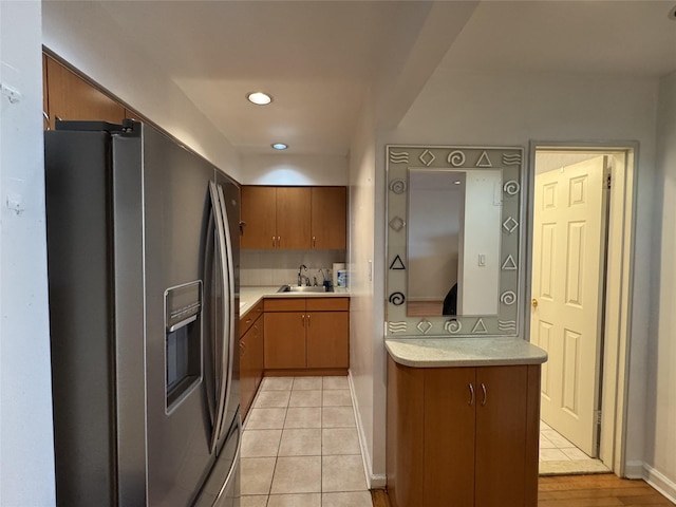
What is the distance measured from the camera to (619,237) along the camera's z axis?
6.34 ft

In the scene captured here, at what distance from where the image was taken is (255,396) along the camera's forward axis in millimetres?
2941

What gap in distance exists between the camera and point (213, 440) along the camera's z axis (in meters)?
0.99

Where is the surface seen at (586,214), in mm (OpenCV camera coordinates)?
(1698, -263, 2133)

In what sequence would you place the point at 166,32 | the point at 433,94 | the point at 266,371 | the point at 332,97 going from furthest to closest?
the point at 266,371 → the point at 332,97 → the point at 433,94 → the point at 166,32

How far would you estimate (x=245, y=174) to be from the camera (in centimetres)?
365

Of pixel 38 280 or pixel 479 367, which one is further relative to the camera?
pixel 479 367

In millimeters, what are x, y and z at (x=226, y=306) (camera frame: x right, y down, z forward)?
(-365, 175, 1024)

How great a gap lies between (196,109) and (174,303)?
6.69 feet

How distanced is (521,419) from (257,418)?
1986mm

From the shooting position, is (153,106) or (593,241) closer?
(153,106)

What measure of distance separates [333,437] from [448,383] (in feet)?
4.07

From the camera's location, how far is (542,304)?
254 cm

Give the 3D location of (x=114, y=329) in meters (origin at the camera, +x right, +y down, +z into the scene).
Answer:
(-0.47, 0.16, 0.65)

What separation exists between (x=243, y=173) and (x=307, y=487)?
3073 millimetres

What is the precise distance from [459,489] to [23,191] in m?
1.98

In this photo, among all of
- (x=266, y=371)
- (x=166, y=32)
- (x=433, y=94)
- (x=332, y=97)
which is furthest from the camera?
(x=266, y=371)

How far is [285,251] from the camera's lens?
13.1 feet

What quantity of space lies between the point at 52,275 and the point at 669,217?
9.13ft

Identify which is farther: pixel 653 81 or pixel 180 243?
pixel 653 81

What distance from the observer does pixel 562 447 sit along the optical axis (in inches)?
87.2

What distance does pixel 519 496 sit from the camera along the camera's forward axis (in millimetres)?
1558

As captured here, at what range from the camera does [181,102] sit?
6.72 ft
